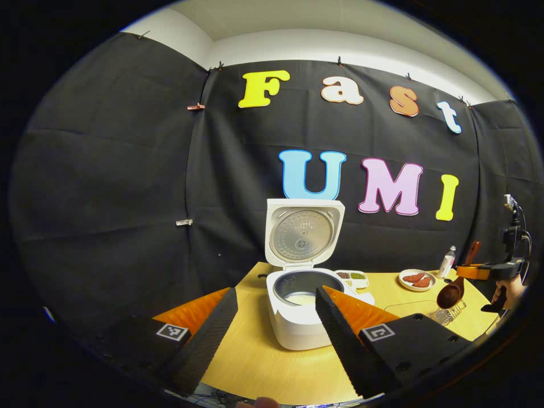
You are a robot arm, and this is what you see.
Tell me the distance from the viewpoint to the point at column 229, row 178.
[1] 922 mm [2] 1439 mm [3] 2244 mm
Answer: 1
Which lies at the greater depth: the point at column 260, row 316 or the point at column 258, row 277?
[1] the point at column 258, row 277 [2] the point at column 260, row 316
Answer: 1
Measure the point at column 283, row 195 to the point at column 383, row 196, straight line.
[1] 1556 mm [2] 890 mm [3] 291 mm [4] 509 mm
Answer: 4
Find the depth of the point at column 383, row 196.
[1] 357 mm [2] 1676 mm [3] 774 mm [4] 165 mm
Answer: 3
Need depth of the point at column 283, row 195 from the camera.
[1] 894 mm [2] 1786 mm
Answer: 1
Give the depth of the point at column 402, row 124 relative to the camera.
[1] 700 mm [2] 461 mm
Answer: 1
Report the point-to-point distance between the point at column 229, row 178 and the point at column 260, row 316.
[1] 1160 mm [2] 739 mm
Answer: 2
